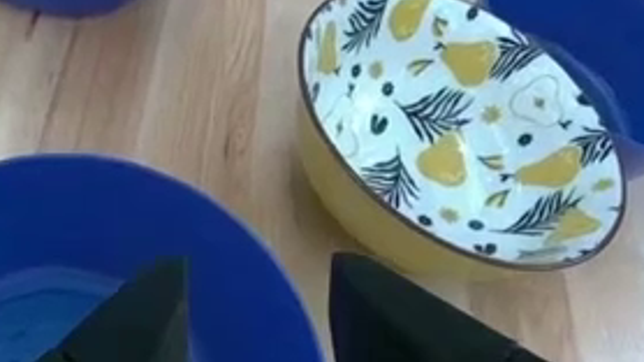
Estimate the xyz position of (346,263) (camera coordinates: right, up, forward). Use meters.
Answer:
(0.003, -0.011, 0.105)

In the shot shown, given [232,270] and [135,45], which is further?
[135,45]

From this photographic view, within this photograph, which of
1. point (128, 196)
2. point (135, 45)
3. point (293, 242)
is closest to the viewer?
point (128, 196)

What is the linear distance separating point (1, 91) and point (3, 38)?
0.027 metres

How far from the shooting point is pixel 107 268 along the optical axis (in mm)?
226

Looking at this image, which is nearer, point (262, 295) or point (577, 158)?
point (262, 295)

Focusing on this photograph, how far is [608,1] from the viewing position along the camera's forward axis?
39.6cm

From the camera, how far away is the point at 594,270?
1.103ft

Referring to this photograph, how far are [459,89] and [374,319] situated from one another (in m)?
0.240

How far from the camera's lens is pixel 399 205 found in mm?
298

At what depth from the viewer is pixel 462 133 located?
320 millimetres

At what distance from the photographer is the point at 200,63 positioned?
310 millimetres

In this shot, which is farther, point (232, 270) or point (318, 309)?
point (318, 309)

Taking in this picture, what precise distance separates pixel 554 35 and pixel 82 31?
9.63 inches

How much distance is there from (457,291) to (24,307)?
16.1cm

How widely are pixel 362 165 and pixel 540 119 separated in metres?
0.071

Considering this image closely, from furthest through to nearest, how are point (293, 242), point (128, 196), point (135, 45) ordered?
point (135, 45) > point (293, 242) > point (128, 196)

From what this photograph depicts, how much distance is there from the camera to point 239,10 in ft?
1.110

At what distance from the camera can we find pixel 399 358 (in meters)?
0.083

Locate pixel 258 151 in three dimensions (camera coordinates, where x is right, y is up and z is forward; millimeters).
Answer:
(-26, 11, 295)

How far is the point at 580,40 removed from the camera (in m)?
0.409

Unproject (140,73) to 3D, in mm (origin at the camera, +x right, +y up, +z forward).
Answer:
(-73, 43, 293)

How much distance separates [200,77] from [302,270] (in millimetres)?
91
